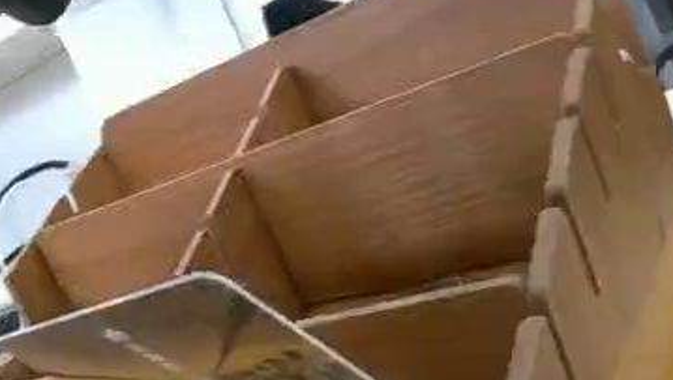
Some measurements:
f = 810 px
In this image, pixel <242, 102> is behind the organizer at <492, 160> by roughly seven centimetres.
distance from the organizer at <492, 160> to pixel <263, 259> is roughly seven centimetres
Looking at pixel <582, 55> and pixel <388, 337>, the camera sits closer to pixel <388, 337>.
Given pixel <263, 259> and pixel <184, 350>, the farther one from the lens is pixel <263, 259>.
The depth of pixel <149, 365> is twelve centimetres.
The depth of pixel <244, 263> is twenty-four centimetres.
